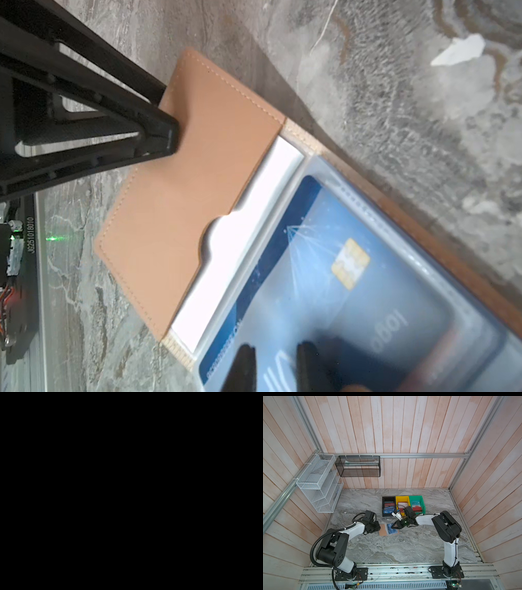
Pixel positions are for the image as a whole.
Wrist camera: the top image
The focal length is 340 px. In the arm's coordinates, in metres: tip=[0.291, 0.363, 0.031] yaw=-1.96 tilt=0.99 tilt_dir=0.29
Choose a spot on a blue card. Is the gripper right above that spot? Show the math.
Blue card: at (340, 236)
Where the gripper would land: (296, 355)
Offset right in the image: about 0.016 m
Offset up in the image: about 0.032 m
Image right, in the arm's axes = (cos(yaw), sin(yaw)) = (cos(-1.96), sin(-1.96)) = (-0.379, -0.925)
Image up, in the arm's axes = (-sin(yaw), cos(yaw)) = (0.925, -0.379)
Move = offset right * image right + offset up * image up = 0.016 * (-0.379, -0.925) + 0.032 * (0.925, -0.379) = (0.024, -0.027) m
New position = tip + move = (0.291, 0.363) + (0.024, -0.027) = (0.315, 0.336) m
Distance to move = sqrt(0.024^2 + (-0.027)^2) = 0.036 m
Lined up (within 0.02 m)? 0.036 >= 0.02, so no
